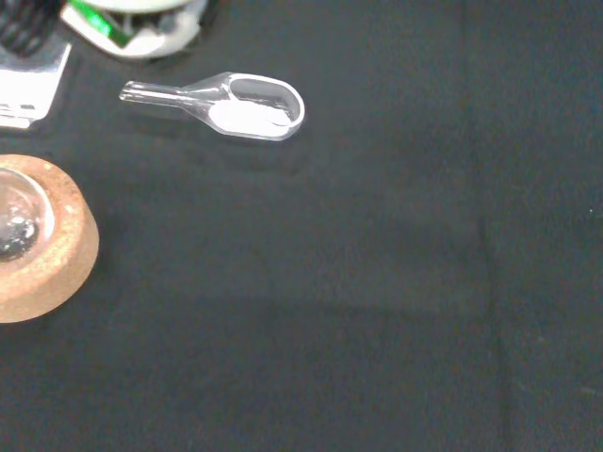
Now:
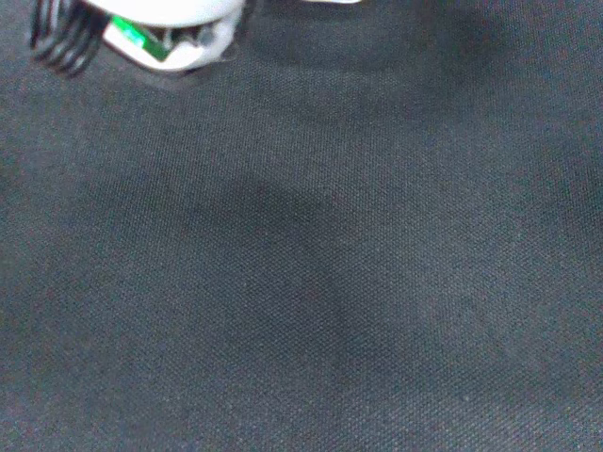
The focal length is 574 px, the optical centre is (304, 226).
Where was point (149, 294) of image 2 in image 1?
[190, 273]
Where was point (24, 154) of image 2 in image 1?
[127, 210]
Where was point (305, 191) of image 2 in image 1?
[259, 228]
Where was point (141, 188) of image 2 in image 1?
[183, 226]
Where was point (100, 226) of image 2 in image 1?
[166, 243]
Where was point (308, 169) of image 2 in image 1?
[260, 218]
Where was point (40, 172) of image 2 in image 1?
[136, 219]
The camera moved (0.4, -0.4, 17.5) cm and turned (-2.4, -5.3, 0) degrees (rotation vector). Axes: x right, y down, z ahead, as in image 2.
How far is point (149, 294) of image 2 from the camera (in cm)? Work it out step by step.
In image 1: (190, 273)
Lens distortion: small
Corrected for the turn = (190, 273) rotated by (2.4, 5.3, 0) degrees = (245, 248)
Parallax in x = 245 - 149 = 96 px
Pixels from centre = 245 - 304 = -59 px
Depth = (focal length * move right - pixels from centre * move ahead) / parallax = (574 * 0.4 - (-59) * 17.5) / 96 = (229.6 - (-1032.5)) / 96 = 1262.1 / 96 = 13.1 cm
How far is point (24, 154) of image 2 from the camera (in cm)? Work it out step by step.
In image 1: (127, 210)
Lens distortion: small
Corrected for the turn = (127, 210) rotated by (2.4, 5.3, 0) degrees = (183, 187)
Parallax in x = 183 - 24 = 159 px
Pixels from centre = 183 - 304 = -121 px
Depth = (focal length * move right - pixels from centre * move ahead) / parallax = (574 * 0.4 - (-121) * 17.5) / 159 = (229.6 - (-2117.5)) / 159 = 2347.1 / 159 = 14.8 cm
